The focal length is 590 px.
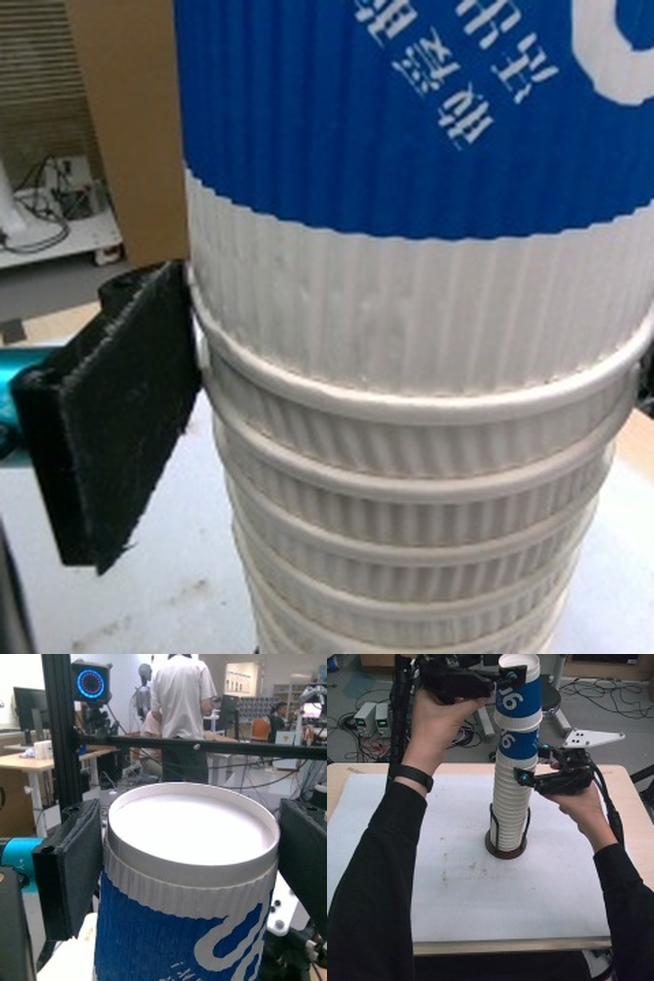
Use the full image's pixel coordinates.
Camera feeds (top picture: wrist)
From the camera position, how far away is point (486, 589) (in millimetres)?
88

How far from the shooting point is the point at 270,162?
62 mm

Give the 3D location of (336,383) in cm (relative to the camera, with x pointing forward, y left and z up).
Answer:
(7.0, -0.1, -0.7)

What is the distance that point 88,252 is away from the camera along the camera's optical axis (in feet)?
6.638

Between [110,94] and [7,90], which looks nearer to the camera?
[110,94]

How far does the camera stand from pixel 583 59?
0.052 meters

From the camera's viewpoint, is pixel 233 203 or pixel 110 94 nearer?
pixel 233 203

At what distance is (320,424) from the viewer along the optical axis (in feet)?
0.241

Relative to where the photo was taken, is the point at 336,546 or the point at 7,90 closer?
the point at 336,546

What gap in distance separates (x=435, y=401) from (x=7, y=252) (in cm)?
206.2

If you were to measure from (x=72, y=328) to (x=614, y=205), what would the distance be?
24.09 inches

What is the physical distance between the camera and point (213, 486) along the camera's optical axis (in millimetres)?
420

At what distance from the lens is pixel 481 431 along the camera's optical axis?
0.070 meters

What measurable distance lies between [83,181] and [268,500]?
226.5 centimetres

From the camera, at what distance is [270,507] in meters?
0.088

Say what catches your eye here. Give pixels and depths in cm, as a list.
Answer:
- white rims [426, 450]: 7.2 cm

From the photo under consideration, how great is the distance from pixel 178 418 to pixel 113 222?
2.080 meters

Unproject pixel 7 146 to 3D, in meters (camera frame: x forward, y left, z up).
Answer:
(2.156, 1.115, 0.635)
